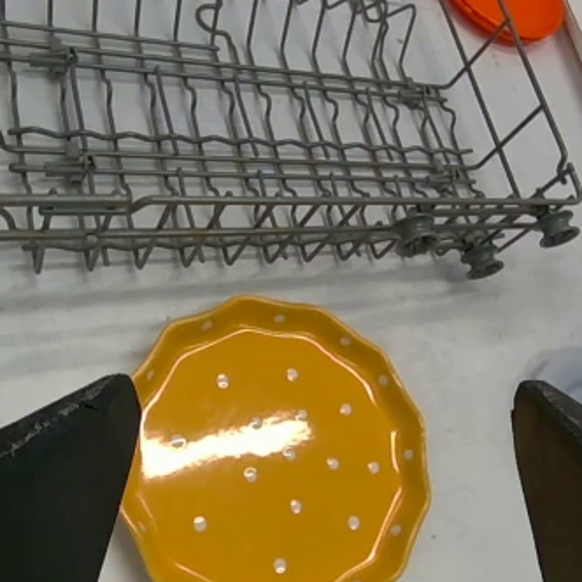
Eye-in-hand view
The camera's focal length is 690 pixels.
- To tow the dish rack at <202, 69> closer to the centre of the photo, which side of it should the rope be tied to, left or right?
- right
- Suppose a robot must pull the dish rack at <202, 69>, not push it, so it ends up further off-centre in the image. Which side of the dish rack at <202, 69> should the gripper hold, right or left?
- left
